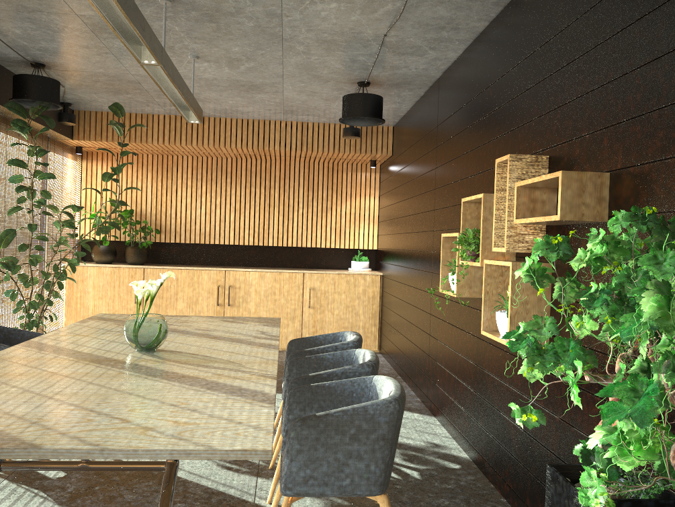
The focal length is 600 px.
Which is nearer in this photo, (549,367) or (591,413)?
(549,367)

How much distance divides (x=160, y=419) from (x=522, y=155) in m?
2.48

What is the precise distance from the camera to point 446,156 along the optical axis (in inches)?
231

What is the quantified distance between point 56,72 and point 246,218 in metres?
3.93

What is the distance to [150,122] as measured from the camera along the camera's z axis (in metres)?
8.60

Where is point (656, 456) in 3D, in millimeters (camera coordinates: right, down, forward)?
(800, 508, 1495)

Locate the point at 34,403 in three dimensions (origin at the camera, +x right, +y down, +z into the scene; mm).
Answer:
(-1386, 684, 2721)

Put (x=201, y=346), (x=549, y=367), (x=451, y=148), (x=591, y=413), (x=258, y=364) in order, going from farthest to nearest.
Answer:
(x=451, y=148) → (x=201, y=346) → (x=258, y=364) → (x=591, y=413) → (x=549, y=367)

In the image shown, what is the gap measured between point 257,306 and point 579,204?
274 inches

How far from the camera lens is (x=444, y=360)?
571 centimetres

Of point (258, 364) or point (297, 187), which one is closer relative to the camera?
point (258, 364)

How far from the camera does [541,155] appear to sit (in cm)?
356

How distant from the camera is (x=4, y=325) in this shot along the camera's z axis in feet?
23.5

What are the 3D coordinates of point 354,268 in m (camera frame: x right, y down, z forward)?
(0.29, 0.25, 9.80)

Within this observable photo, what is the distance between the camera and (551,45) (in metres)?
3.57

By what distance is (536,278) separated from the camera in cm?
224

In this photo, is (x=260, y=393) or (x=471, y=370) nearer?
(x=260, y=393)

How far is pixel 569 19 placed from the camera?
3.35m

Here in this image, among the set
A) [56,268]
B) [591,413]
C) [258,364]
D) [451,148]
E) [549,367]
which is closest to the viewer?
[549,367]

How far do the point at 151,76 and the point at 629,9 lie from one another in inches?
125

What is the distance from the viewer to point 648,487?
1.32 metres

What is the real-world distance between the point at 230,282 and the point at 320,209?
1.97 m

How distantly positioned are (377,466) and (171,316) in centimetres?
347
